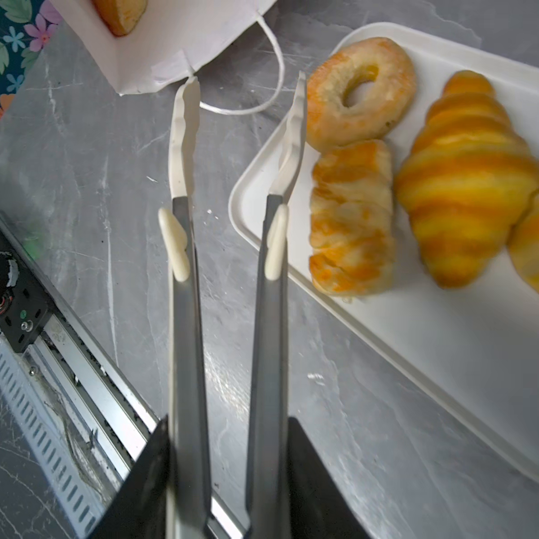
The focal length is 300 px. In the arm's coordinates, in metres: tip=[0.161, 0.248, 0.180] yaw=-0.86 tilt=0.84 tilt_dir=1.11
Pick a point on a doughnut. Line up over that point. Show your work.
Doughnut: at (361, 94)
Spot straight below the gripper: (223, 433)
Gap right in the picture ≈ 0.065 m
Gap up in the picture ≈ 0.226 m
Picture right, in the arm's axes = (cos(yaw), sin(yaw)) = (cos(-0.86), sin(-0.86)) = (0.652, -0.758)
Picture up, in the arm's axes = (-sin(yaw), cos(yaw)) = (0.758, 0.652)
Move = gap right × picture right + gap up × picture up = 0.065 × (0.652, -0.758) + 0.226 × (0.758, 0.652) = (0.214, 0.098) m
Goal = tip + move = (0.161, 0.248) + (0.214, 0.098) = (0.375, 0.346) m
Length of the move = √(0.214² + 0.098²) = 0.235 m
Already lined up (within 0.02 m)? 0.235 ≥ 0.02, so no
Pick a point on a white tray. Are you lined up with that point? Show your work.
White tray: at (476, 373)
Spot straight below the gripper: (223, 433)
Gap right in the picture ≈ 0.111 m
Gap up in the picture ≈ 0.011 m
Picture right, in the arm's axes = (cos(yaw), sin(yaw)) = (cos(-0.86), sin(-0.86)) = (0.652, -0.758)
Picture up, in the arm's axes = (-sin(yaw), cos(yaw)) = (0.758, 0.652)
Move = gap right × picture right + gap up × picture up = 0.111 × (0.652, -0.758) + 0.011 × (0.758, 0.652) = (0.081, -0.077) m
Goal = tip + move = (0.161, 0.248) + (0.081, -0.077) = (0.242, 0.171) m
Length of the move = √(0.081² + (-0.077)²) = 0.112 m
Lined up (within 0.02 m)? 0.112 ≥ 0.02, so no
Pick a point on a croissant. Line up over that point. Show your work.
Croissant: at (466, 187)
Spot straight below the gripper: (223, 433)
Gap right in the picture ≈ 0.113 m
Gap up in the picture ≈ 0.116 m
Picture right, in the arm's axes = (cos(yaw), sin(yaw)) = (cos(-0.86), sin(-0.86)) = (0.652, -0.758)
Picture up, in the arm's axes = (-sin(yaw), cos(yaw)) = (0.758, 0.652)
Move = gap right × picture right + gap up × picture up = 0.113 × (0.652, -0.758) + 0.116 × (0.758, 0.652) = (0.162, -0.010) m
Goal = tip + move = (0.161, 0.248) + (0.162, -0.010) = (0.323, 0.238) m
Length of the move = √(0.162² + (-0.010)²) = 0.162 m
Already lined up (within 0.02 m)? 0.162 ≥ 0.02, so no
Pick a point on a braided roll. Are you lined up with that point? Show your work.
Braided roll: at (351, 219)
Spot straight below the gripper: (223, 433)
Gap right in the picture ≈ 0.045 m
Gap up in the picture ≈ 0.108 m
Picture right, in the arm's axes = (cos(yaw), sin(yaw)) = (cos(-0.86), sin(-0.86)) = (0.652, -0.758)
Picture up, in the arm's axes = (-sin(yaw), cos(yaw)) = (0.758, 0.652)
Move = gap right × picture right + gap up × picture up = 0.045 × (0.652, -0.758) + 0.108 × (0.758, 0.652) = (0.111, 0.036) m
Goal = tip + move = (0.161, 0.248) + (0.111, 0.036) = (0.272, 0.284) m
Length of the move = √(0.111² + 0.036²) = 0.117 m
Lined up (within 0.02 m)? 0.117 ≥ 0.02, so no
